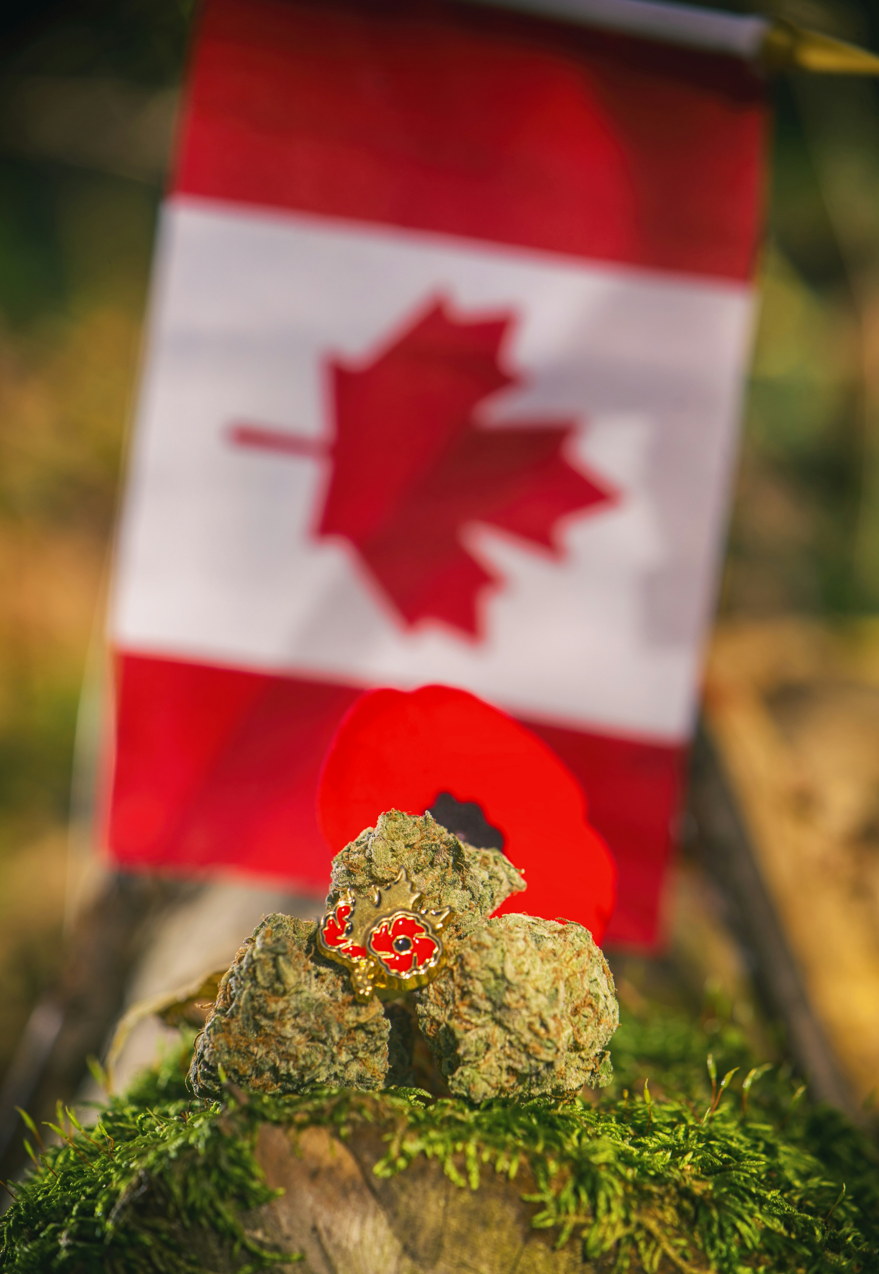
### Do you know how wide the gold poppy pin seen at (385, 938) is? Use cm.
Something like 1.7 centimeters.

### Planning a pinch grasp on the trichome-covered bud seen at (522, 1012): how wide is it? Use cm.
It measures about 2.5 centimeters.

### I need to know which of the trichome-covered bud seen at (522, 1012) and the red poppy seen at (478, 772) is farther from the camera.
The more distant is the red poppy.

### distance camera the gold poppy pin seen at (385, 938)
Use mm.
I'd say 146 millimeters.

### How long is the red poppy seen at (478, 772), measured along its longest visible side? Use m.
It's about 0.049 meters long.

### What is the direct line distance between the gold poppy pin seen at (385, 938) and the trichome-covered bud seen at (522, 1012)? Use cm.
Roughly 2.0 centimeters.

